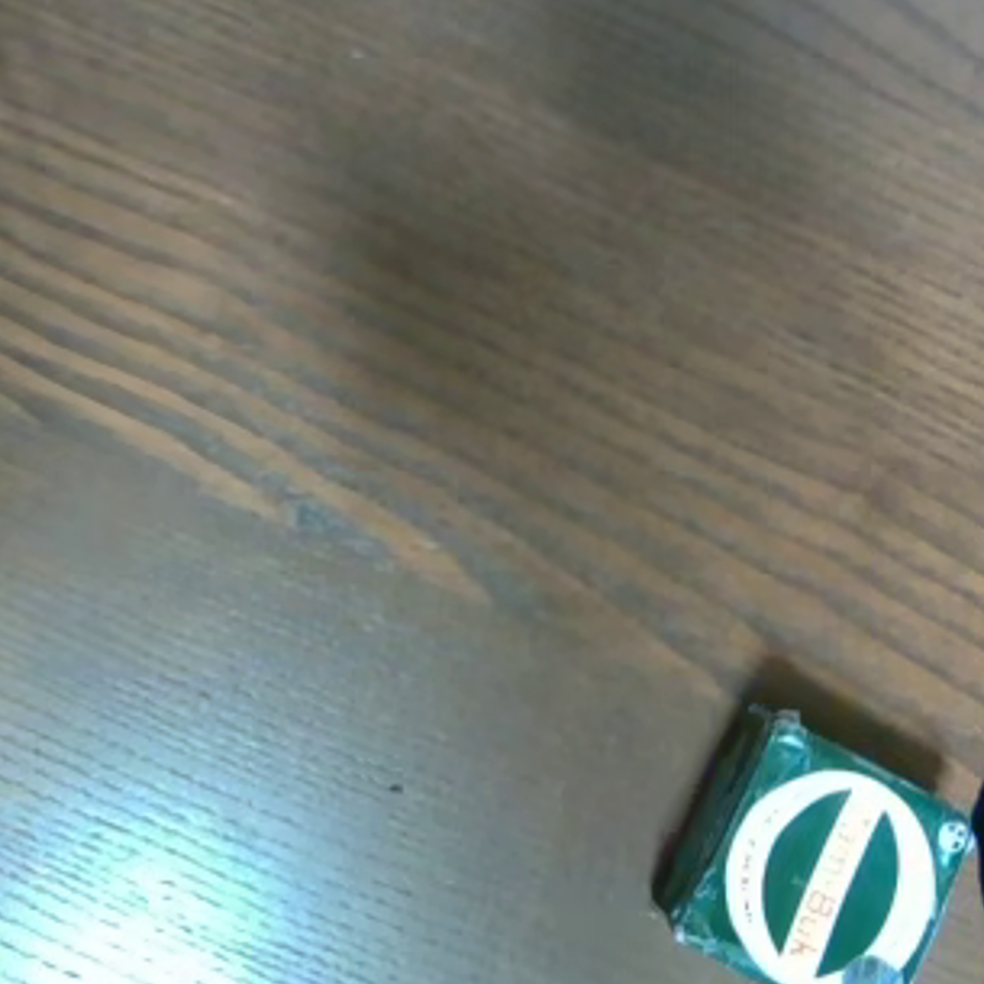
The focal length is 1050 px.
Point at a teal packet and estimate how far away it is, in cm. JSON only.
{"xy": [821, 853], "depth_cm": 26.8}
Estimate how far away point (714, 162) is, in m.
0.32
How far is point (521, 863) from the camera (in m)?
0.28
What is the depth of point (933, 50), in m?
0.33
